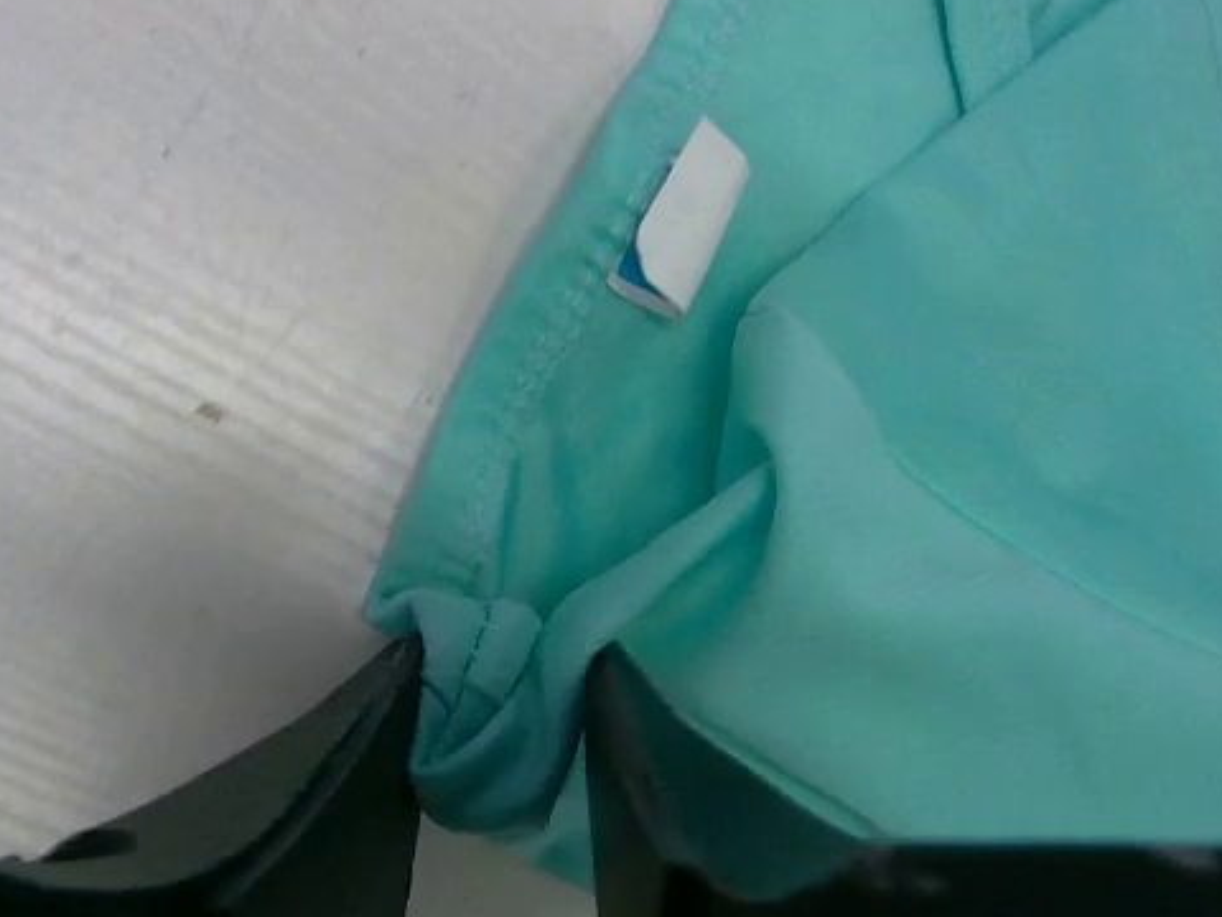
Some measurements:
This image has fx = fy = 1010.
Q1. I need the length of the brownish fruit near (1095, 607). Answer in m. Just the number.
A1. Not in view

Q2. Locate the white label with one point.
A2. (681, 220)

